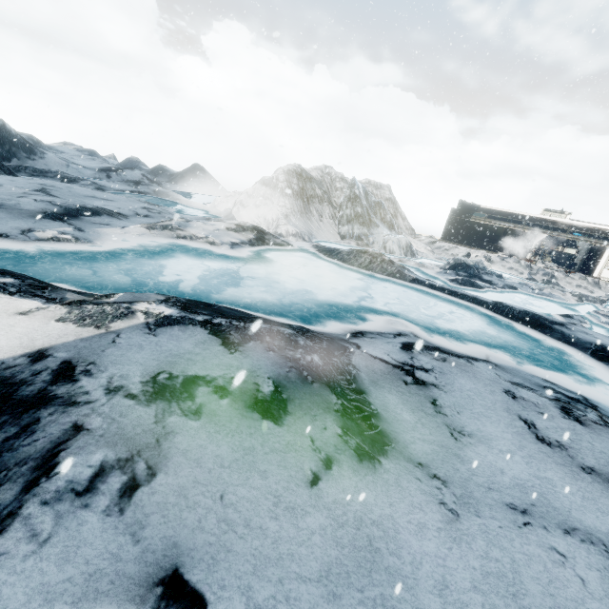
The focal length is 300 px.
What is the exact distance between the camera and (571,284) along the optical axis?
25.2 m

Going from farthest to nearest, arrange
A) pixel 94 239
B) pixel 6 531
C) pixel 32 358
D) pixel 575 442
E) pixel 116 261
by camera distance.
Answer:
pixel 94 239
pixel 116 261
pixel 575 442
pixel 32 358
pixel 6 531

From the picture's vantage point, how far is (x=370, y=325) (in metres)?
8.81

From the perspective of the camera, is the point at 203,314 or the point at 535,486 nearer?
the point at 535,486

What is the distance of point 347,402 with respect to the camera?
450cm

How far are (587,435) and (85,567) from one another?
6863mm

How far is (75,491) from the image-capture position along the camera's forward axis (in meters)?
2.49

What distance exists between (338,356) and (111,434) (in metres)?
3.65

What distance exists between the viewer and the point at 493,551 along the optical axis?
2.99 meters

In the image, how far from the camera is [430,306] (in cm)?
1276

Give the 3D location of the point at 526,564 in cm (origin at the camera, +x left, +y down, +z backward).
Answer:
(-214, 250, -293)

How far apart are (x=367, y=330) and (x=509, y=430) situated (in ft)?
12.8

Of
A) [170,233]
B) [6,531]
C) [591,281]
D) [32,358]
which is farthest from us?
[591,281]

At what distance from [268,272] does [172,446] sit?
32.8ft

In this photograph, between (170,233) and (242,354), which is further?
(170,233)

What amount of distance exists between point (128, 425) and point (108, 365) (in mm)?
1007

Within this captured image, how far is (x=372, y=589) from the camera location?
2.45m

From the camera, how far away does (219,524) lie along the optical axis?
2588mm

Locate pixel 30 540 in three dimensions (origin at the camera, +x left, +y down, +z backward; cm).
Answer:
(198, 170, -220)

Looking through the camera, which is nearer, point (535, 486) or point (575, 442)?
point (535, 486)

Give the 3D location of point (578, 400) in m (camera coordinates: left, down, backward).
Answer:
(-5.76, 2.01, -6.41)

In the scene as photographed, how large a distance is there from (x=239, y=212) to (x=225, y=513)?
22.8 metres

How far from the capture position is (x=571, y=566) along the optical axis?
3.01 meters
